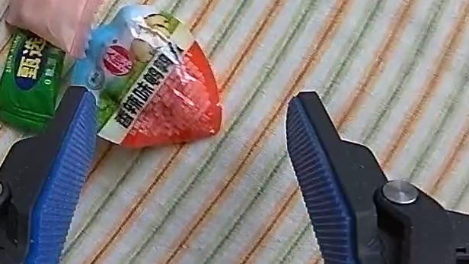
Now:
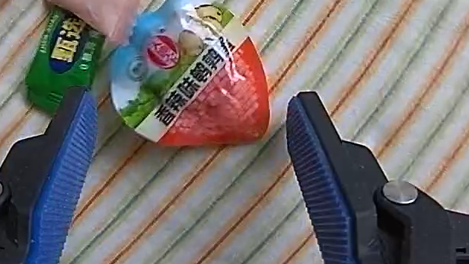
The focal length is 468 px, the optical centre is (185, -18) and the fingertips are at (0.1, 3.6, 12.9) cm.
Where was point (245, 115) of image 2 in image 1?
[199, 113]
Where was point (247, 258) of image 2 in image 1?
[216, 248]
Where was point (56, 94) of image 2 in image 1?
[24, 109]
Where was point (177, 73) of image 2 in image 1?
[131, 79]
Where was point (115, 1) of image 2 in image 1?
[71, 18]
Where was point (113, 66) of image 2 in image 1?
[74, 78]
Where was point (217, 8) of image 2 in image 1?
[164, 17]
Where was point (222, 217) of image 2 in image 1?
[189, 211]
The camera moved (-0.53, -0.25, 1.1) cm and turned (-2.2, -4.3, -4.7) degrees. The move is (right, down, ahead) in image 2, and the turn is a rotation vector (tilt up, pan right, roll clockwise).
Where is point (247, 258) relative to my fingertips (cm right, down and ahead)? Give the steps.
Same point in image 1: (216, 248)
Lens distortion: too large to triangulate
Depth ≈ 11.8 cm
Right of the camera ≈ 1.8 cm
Down from the camera ≈ 8.0 cm
Offset = (right, down, depth) − fingertips = (1.8, 8.0, 11.8) − (0.1, 3.6, 12.9) = (1.7, 4.4, -1.1) cm
Would the fingertips close on that exact spot? no
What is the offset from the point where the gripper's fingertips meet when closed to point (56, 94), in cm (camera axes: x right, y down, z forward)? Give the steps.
Same point in image 1: (24, 109)
Lens distortion: too large to triangulate
Depth ≈ 14.7 cm
Right of the camera ≈ -4.3 cm
Down from the camera ≈ 3.7 cm
Offset = (right, down, depth) − fingertips = (-4.3, 3.7, 14.7) − (0.1, 3.6, 12.9) = (-4.4, 0.1, 1.8) cm
Would the fingertips close on that exact spot? no
